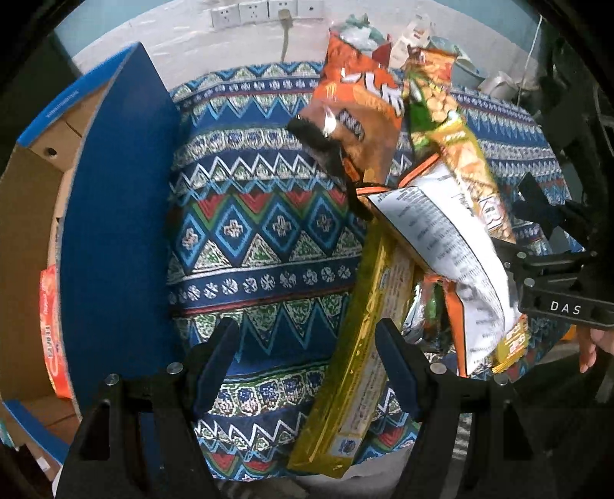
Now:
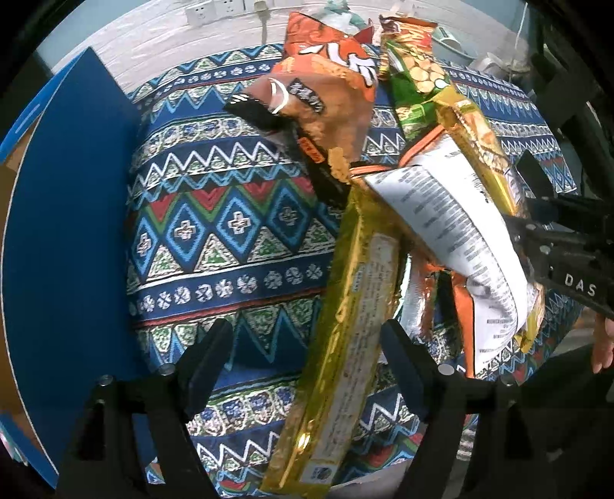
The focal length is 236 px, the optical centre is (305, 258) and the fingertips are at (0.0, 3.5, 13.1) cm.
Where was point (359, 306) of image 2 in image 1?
[385, 300]
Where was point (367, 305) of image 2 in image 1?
[390, 300]
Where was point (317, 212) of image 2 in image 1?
[348, 222]
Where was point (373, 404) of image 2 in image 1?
[388, 389]
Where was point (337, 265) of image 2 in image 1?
[364, 268]
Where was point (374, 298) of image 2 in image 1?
[396, 295]
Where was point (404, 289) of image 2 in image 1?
[417, 290]
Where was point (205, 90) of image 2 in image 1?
[246, 100]
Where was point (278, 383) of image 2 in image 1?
[310, 367]
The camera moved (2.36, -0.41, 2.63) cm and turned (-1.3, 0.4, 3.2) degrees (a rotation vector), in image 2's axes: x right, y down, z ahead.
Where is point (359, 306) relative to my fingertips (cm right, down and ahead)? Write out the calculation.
Same point in image 1: (385, 300)
Lens distortion: too large to triangulate
Depth by eye ~ 12.0 cm
Right of the camera = (x - centre x) * depth / focal length = (359 - 305) * 12.0 / 236 = 2.7 cm
Down from the camera = (y - centre y) * depth / focal length = (306 - 258) * 12.0 / 236 = 2.4 cm
From the fingertips = (right, down, depth) - fingertips = (2.7, 2.4, 12.0) - (0.0, 3.5, 13.1) = (2.7, -1.1, -1.1) cm
Between the fingers? maybe
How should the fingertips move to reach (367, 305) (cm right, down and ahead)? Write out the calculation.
Same point in image 1: (390, 300)
Lens distortion: too large to triangulate
Depth by eye ~ 12.1 cm
Right of the camera ~ 3.3 cm
Down from the camera ~ 2.5 cm
From the fingertips = (right, down, depth) - fingertips = (3.3, 2.5, 12.1) - (0.0, 3.5, 13.1) = (3.3, -1.0, -1.0) cm
Between the fingers? maybe
